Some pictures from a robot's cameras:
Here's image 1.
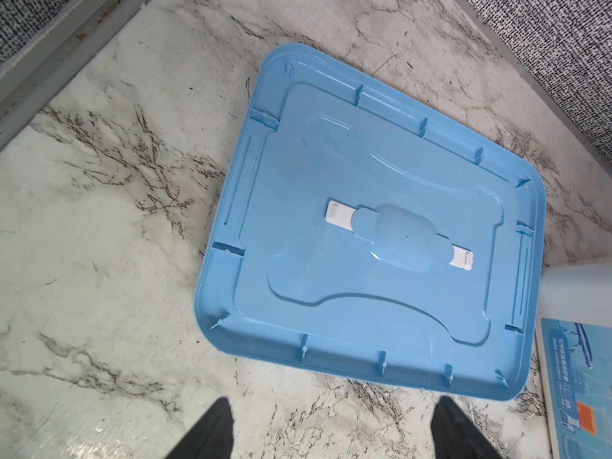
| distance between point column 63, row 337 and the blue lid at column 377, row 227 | 246 millimetres |
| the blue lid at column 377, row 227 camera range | 276 millimetres |
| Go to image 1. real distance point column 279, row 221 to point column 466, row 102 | 253 millimetres |
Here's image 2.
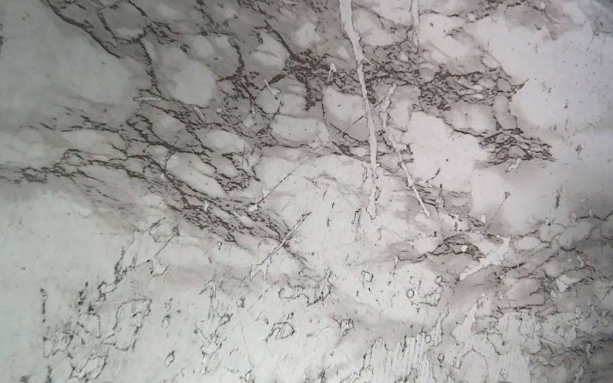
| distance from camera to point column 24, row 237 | 178 millimetres |
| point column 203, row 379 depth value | 209 millimetres |
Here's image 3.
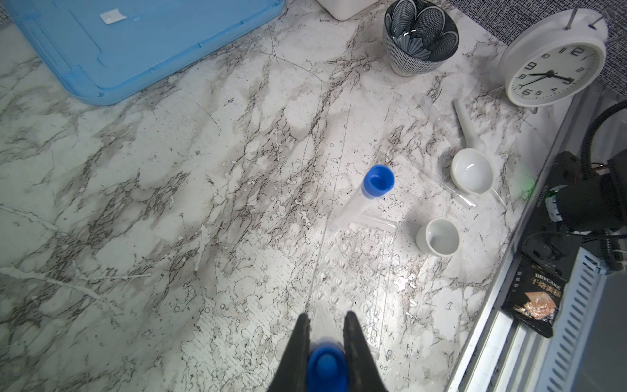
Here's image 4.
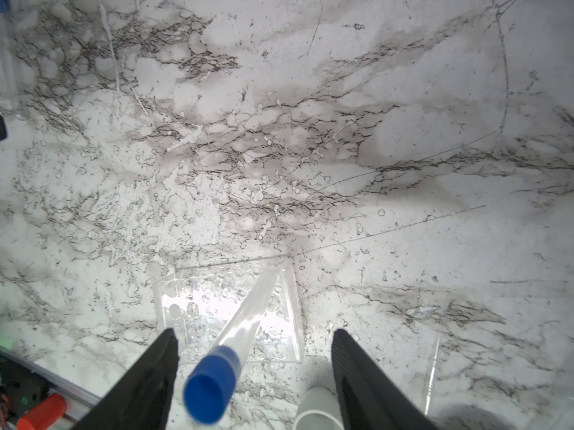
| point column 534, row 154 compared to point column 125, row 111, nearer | point column 534, row 154 |
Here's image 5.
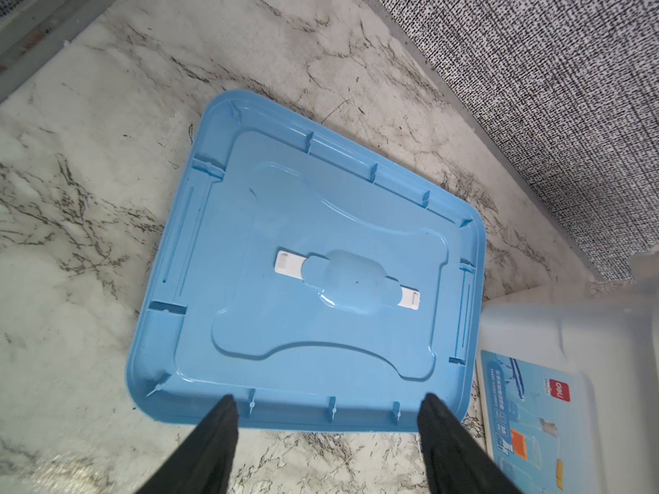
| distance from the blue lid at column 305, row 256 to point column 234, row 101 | 137 millimetres |
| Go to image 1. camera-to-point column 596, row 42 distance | 340 millimetres |
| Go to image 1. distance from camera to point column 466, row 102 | 334 millimetres |
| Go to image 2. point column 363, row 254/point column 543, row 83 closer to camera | point column 363, row 254 |
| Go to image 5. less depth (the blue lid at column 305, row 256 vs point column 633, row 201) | the blue lid at column 305, row 256 |
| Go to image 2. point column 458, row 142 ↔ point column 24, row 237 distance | 243 millimetres |
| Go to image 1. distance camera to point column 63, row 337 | 212 millimetres |
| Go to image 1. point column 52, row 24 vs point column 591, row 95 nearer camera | point column 52, row 24 |
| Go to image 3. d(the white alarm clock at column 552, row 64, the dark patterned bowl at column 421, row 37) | 184 millimetres |
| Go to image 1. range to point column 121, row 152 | 236 millimetres |
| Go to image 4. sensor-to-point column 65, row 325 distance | 278 millimetres |
